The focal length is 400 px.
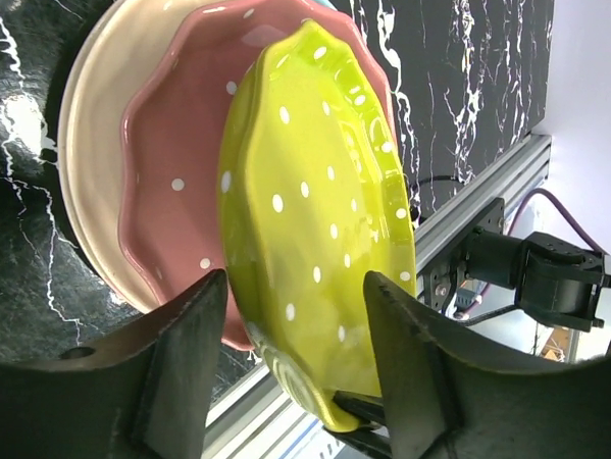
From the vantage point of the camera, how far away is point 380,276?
0.443 ft

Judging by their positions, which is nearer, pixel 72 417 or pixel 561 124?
pixel 72 417

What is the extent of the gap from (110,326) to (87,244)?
0.056 m

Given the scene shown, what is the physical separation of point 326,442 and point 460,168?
0.328 m

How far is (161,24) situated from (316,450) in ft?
1.221

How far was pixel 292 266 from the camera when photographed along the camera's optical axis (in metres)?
0.164

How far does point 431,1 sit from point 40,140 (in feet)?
1.089

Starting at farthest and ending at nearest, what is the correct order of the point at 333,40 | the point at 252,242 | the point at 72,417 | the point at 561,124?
1. the point at 561,124
2. the point at 333,40
3. the point at 252,242
4. the point at 72,417

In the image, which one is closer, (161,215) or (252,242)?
(252,242)

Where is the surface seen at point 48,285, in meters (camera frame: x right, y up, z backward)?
(-0.122, -0.026, -0.186)

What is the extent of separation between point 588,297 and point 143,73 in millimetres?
431

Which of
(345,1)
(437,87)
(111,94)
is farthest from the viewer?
(437,87)

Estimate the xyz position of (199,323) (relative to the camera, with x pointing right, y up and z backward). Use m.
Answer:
(-0.029, -0.026, -0.108)

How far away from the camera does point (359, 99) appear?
22.2 cm

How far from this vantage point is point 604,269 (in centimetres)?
38.3

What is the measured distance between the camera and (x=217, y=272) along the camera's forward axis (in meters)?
0.138

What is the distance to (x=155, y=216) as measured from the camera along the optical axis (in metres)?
0.181

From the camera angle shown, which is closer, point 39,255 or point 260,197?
point 260,197

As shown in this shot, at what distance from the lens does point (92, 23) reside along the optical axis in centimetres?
17.5

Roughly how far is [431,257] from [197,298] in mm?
379

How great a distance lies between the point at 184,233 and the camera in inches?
7.61

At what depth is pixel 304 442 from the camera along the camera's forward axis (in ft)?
1.185

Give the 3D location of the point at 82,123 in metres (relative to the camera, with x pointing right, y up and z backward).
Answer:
(-0.092, 0.044, -0.162)
